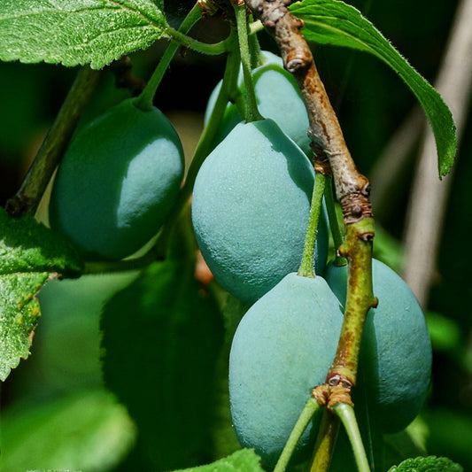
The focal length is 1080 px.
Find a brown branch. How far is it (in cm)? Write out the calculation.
Pixel: (349, 202)
Endpoints: (289, 0), (328, 468)
Apparent span = √((328 − 289)² + (468 − 0)²) = 470 px
Real span ≈ 10.5 cm
Depth = focal length × real span ÷ apparent span = 1080 × 10.5 ÷ 470 = 24.1 cm
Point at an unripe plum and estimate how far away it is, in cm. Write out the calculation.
Pixel: (281, 363)
Endpoints: (256, 452), (305, 278)
Apparent span = √((305 − 256)² + (452 − 278)²) = 181 px
Real span ≈ 4.0 cm
Depth = focal length × real span ÷ apparent span = 1080 × 4.0 ÷ 181 = 23.9 cm
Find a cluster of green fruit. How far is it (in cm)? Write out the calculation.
Pixel: (248, 252)
Endpoints: (110, 111), (407, 422)
Apparent span = √((407 − 110)² + (422 − 111)²) = 430 px
Real span ≈ 10.1 cm
Depth = focal length × real span ÷ apparent span = 1080 × 10.1 ÷ 430 = 25.4 cm
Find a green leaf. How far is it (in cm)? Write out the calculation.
Pixel: (165, 362)
Endpoints: (158, 263), (172, 467)
Apparent span = √((172 − 158)² + (467 − 263)²) = 204 px
Real span ≈ 6.2 cm
Depth = focal length × real span ÷ apparent span = 1080 × 6.2 ÷ 204 = 32.8 cm
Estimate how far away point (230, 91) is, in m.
0.285
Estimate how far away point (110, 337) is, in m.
0.329
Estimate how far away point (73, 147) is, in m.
0.287
